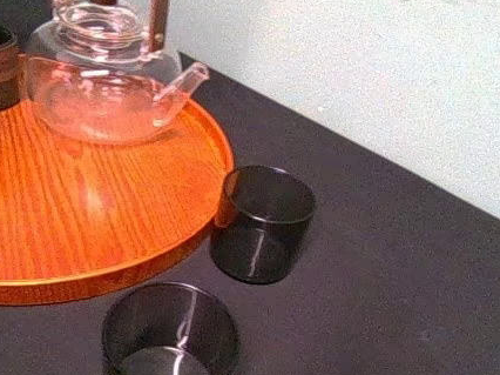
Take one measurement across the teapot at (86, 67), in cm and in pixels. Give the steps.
Actual span: about 12.7 cm
Edge pixels: (25, 86), (165, 45)
Span in the image = sqrt((165 - 25)^2 + (86 - 45)^2) = 146 px
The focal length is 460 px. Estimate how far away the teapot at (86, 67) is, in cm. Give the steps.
Distance = focal length * actual span / span in the image = 460 * 12.7 / 146 = 40.0 cm
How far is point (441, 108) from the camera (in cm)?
44.0
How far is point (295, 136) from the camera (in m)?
0.493
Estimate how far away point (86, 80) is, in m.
0.376
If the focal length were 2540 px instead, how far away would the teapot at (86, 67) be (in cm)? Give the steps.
Distance = focal length * actual span / span in the image = 2540 * 12.7 / 146 = 220.9 cm
